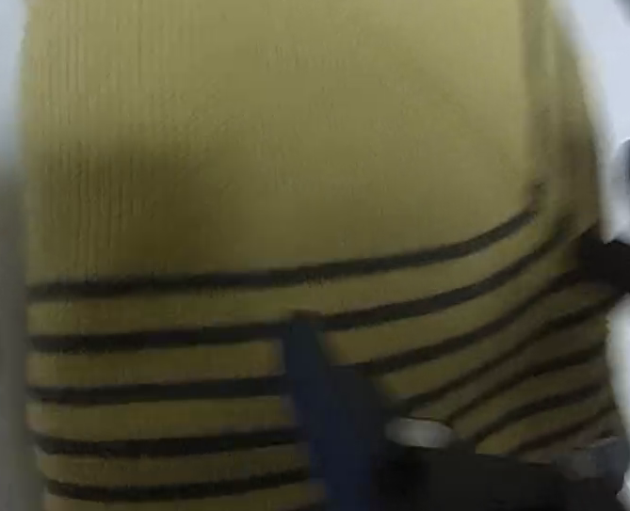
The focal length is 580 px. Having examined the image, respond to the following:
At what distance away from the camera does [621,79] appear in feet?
1.113

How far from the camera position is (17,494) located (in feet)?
0.602

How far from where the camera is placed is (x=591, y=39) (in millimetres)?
333

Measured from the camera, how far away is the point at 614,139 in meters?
0.321

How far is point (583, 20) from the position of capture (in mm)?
333
